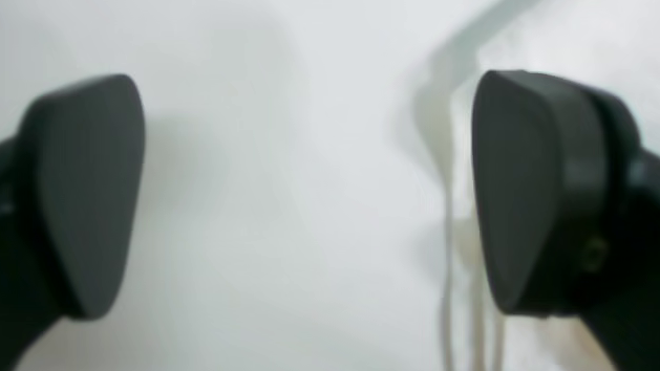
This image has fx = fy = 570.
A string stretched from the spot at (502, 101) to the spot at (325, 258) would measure 0.120 m.
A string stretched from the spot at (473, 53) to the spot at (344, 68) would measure 0.044 m.
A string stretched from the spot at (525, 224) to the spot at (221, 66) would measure 0.152 m.
